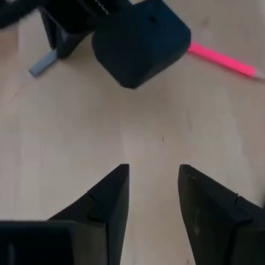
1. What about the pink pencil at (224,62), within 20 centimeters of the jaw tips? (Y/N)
Y
